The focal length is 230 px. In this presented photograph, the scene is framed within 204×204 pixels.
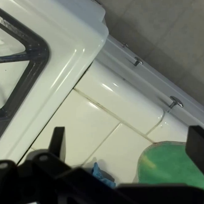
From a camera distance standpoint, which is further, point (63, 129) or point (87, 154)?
point (87, 154)

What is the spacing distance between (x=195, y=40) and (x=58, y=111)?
3.670 ft

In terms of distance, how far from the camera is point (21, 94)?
303mm

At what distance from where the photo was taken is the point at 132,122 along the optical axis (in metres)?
0.32

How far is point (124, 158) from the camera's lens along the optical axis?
1.112ft

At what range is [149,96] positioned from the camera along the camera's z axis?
34.9 centimetres

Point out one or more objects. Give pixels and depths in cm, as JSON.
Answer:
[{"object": "green cloth", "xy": [168, 165], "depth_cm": 33.9}, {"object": "worktop", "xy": [86, 123], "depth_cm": 31.8}, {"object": "stove", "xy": [64, 33], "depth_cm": 27.0}]

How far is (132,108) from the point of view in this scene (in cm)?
31.0

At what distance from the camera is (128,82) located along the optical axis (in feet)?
1.03

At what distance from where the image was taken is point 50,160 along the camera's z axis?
110 millimetres

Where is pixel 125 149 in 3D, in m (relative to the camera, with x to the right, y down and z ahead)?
(0.034, 0.068, 0.333)

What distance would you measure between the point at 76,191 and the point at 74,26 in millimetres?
221

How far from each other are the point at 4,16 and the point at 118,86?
162mm

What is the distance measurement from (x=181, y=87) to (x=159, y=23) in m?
0.39

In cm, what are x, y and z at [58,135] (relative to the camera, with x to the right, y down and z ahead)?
(-2.7, 2.1, 13.7)

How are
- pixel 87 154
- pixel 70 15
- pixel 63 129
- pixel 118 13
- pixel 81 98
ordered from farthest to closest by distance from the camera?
pixel 118 13, pixel 87 154, pixel 81 98, pixel 70 15, pixel 63 129

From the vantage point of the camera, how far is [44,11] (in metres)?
0.26

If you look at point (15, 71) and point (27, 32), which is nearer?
point (27, 32)
